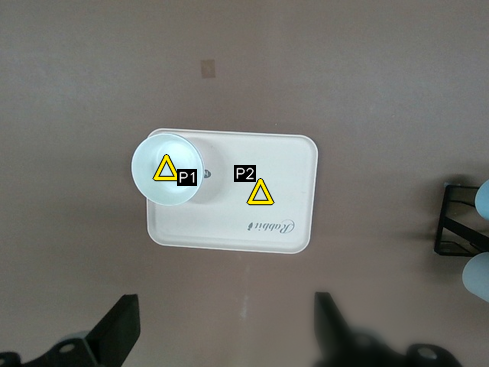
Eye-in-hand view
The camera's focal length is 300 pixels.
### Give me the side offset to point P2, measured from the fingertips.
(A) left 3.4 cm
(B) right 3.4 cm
(B)

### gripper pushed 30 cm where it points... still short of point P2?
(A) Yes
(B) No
(A)

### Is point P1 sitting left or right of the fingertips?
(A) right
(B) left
(B)

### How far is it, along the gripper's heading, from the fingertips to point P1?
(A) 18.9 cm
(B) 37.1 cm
(B)

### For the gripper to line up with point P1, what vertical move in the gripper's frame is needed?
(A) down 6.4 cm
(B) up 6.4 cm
(B)

